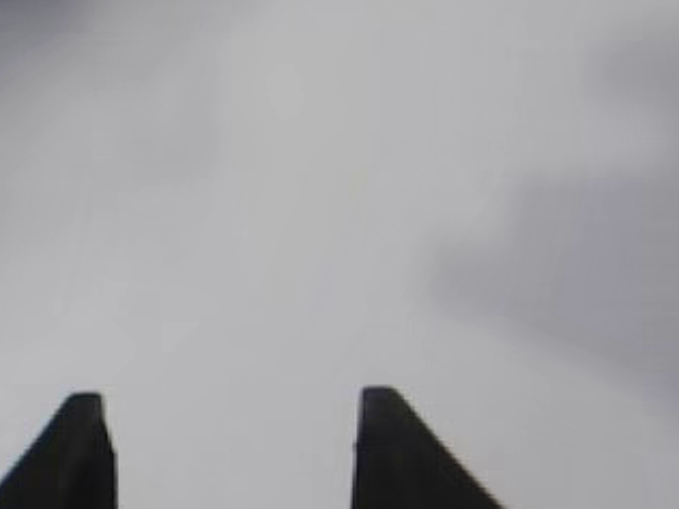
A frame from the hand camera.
depth at the surface at (465, 106) (centimeters): 46.6
Euclidean distance the surface at (364, 89) to the surface at (228, 430) (centimeters): 16.4
farther of the surface at (228, 430) and the surface at (160, 52): surface at (160, 52)
estimated depth of the surface at (542, 125) (centimeters): 46.3
more distant: the surface at (364, 89) or the surface at (200, 400): surface at (364, 89)
measured depth of the surface at (568, 248) (centimeters): 43.9
